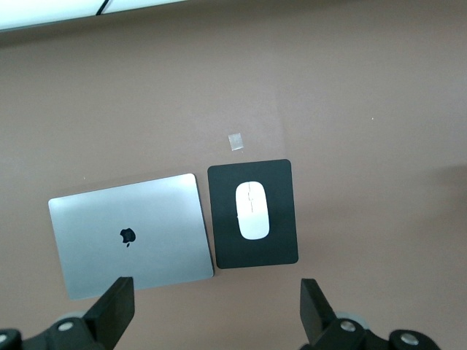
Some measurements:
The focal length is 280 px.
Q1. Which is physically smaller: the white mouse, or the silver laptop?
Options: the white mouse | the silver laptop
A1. the white mouse

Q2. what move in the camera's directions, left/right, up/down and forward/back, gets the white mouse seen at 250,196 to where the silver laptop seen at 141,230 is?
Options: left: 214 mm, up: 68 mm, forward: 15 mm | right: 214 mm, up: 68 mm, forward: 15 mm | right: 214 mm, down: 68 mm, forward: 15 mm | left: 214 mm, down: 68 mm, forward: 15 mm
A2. left: 214 mm, down: 68 mm, forward: 15 mm

